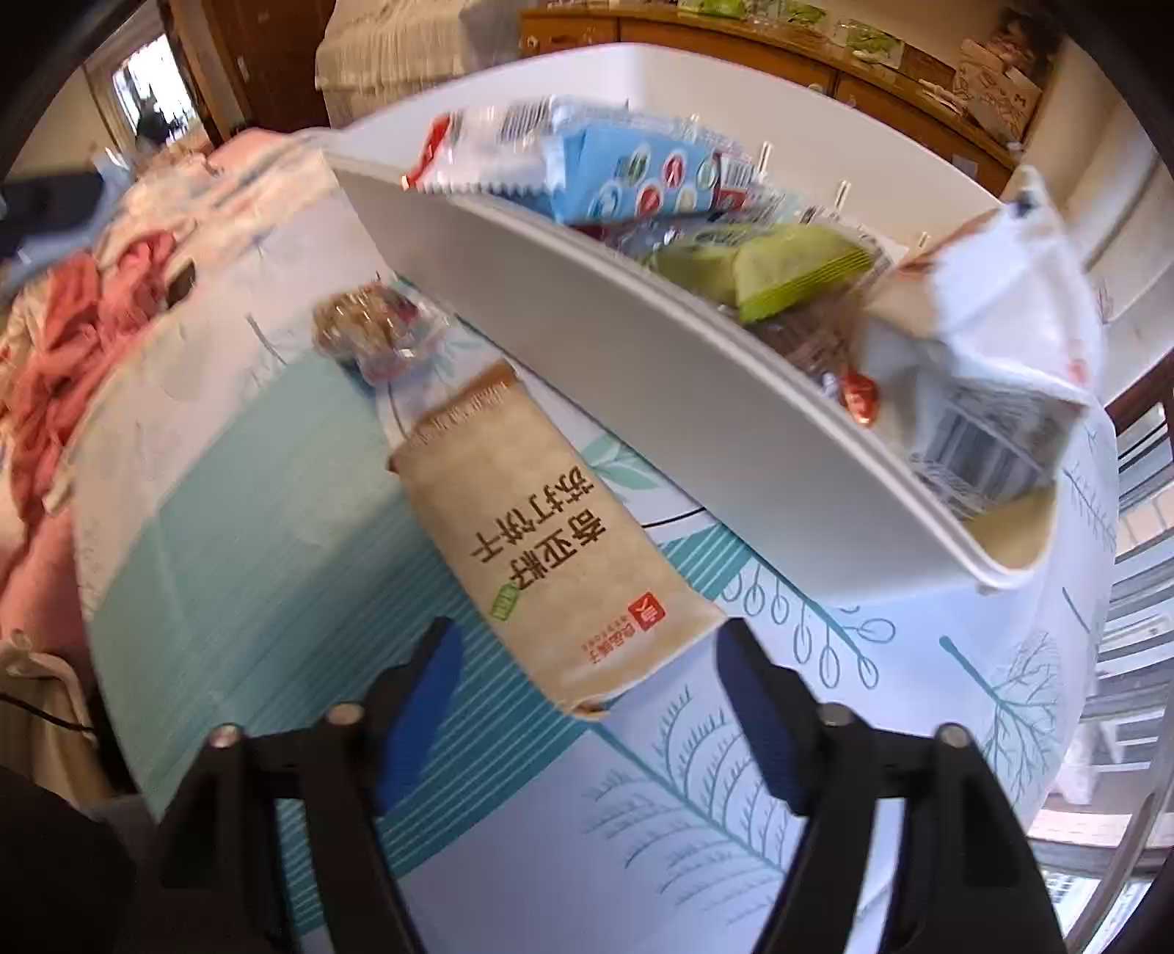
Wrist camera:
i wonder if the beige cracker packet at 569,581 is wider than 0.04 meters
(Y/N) Y.
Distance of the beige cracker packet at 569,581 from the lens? 14.7 centimeters.
